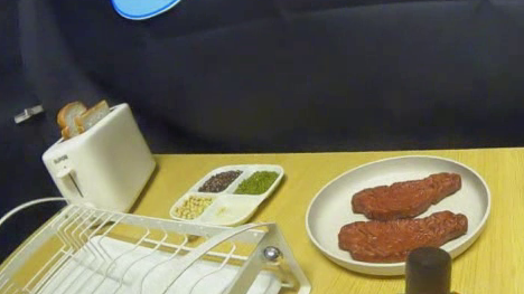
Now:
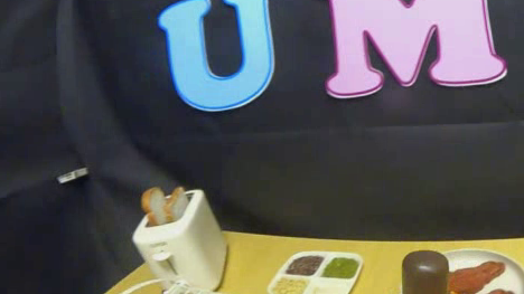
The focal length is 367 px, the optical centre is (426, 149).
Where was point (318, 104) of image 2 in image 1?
out of view
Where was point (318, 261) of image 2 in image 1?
[235, 175]
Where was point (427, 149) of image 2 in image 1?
[370, 38]
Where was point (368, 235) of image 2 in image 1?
[303, 146]
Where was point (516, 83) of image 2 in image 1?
out of view
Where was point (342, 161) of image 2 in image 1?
[273, 60]
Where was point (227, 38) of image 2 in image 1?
out of view
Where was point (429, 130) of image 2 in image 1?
[372, 14]
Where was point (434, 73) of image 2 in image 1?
out of view
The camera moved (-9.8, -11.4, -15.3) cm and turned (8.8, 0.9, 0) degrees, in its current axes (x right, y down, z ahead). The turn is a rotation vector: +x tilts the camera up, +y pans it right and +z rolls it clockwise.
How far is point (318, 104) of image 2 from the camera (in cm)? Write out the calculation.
Match in image 1: out of view, so can't triangulate
Estimated depth ≈ 70.6 cm
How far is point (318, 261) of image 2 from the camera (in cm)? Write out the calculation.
Match in image 1: (235, 175)
Lens distortion: too large to triangulate
Estimated depth ≈ 64.6 cm
